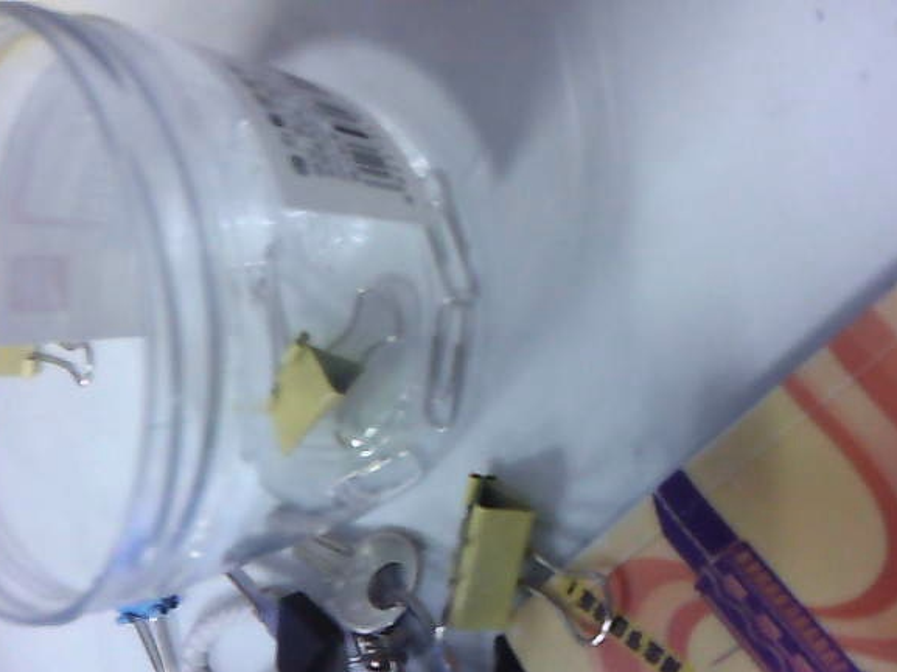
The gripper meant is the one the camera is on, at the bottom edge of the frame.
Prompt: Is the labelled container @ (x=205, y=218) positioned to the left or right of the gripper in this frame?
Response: left

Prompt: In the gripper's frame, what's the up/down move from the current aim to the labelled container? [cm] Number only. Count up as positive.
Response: 5.0

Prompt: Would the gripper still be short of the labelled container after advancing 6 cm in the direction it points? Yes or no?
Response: No

